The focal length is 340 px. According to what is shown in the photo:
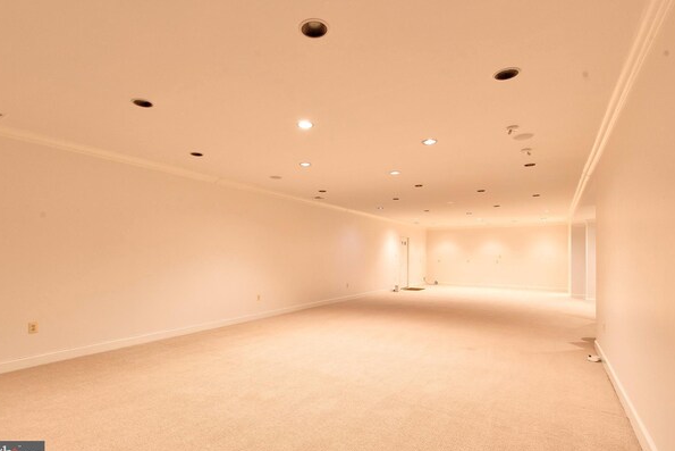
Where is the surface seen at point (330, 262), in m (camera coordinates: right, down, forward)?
(-0.20, 1.02, 9.28)

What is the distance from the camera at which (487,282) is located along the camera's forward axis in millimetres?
14567

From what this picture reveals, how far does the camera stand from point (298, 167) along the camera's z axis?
5354mm

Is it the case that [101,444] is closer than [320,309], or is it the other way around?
[101,444]

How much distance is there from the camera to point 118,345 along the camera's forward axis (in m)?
4.69

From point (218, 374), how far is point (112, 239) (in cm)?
253

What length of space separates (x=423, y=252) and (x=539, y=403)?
1269 cm

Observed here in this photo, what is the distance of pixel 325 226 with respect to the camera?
9104 mm

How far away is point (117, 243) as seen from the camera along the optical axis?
476 centimetres

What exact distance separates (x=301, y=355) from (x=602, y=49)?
4255mm

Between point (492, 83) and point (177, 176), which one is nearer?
point (492, 83)

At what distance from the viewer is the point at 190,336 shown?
17.8ft

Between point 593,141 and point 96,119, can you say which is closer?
point 96,119

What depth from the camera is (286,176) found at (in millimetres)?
5968

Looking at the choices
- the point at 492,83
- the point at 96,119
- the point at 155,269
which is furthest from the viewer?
the point at 155,269

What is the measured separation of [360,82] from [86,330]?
4.56 m

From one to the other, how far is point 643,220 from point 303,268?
6654mm

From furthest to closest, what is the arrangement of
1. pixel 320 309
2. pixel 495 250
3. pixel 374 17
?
pixel 495 250, pixel 320 309, pixel 374 17

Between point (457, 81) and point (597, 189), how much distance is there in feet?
10.5

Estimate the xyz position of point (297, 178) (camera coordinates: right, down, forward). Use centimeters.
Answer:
(-72, -84, 614)

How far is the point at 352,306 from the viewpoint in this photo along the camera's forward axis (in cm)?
884

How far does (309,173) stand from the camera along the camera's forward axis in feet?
18.8

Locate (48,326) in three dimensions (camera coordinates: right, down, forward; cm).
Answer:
(-348, 122, 404)
